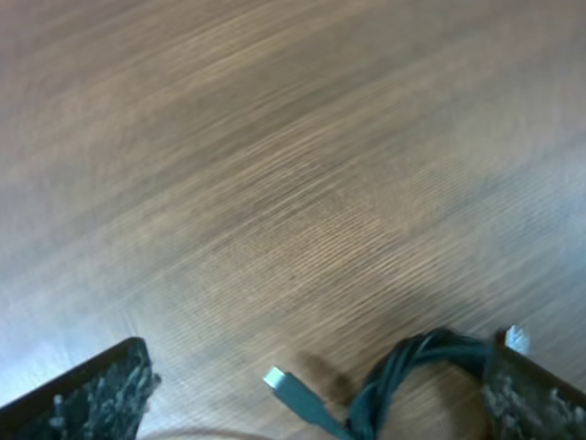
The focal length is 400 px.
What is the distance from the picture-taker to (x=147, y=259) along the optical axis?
0.758 ft

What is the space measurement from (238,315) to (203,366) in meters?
0.031

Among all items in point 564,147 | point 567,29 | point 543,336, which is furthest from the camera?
point 567,29

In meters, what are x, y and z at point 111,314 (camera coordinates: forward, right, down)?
(0.224, -0.099, 0.052)

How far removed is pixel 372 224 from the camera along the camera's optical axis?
0.228 meters

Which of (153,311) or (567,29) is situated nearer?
(153,311)

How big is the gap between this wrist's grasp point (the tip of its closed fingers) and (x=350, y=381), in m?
0.123

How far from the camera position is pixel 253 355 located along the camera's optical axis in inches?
8.34

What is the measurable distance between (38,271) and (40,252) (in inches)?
0.44

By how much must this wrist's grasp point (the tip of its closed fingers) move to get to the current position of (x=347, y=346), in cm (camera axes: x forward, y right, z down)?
(11.5, 2.3, 3.3)

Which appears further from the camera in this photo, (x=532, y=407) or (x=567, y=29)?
(x=567, y=29)

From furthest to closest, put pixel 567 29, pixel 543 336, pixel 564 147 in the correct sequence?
pixel 567 29, pixel 564 147, pixel 543 336

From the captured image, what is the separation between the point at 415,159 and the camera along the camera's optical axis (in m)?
0.237

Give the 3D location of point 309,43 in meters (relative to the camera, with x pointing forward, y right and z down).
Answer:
(0.267, 0.012, -0.119)

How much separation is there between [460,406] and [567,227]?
12.0 centimetres

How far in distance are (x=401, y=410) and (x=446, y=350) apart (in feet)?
0.126

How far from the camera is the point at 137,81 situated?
0.266 meters

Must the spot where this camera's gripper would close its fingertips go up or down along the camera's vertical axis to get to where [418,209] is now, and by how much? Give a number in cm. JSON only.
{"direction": "up", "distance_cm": 4.0}

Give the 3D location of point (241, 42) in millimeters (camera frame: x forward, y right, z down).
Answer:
(270, -35, -120)

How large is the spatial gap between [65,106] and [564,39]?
1.100 feet

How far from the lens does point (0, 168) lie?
0.255 metres

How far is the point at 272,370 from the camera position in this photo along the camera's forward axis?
209mm

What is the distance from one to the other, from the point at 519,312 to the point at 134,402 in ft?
0.651

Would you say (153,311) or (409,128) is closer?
(153,311)

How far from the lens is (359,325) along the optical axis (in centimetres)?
21.2

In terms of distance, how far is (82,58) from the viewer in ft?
0.901

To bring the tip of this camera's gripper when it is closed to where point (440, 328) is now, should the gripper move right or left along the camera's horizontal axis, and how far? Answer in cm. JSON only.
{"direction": "right", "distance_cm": 7.3}
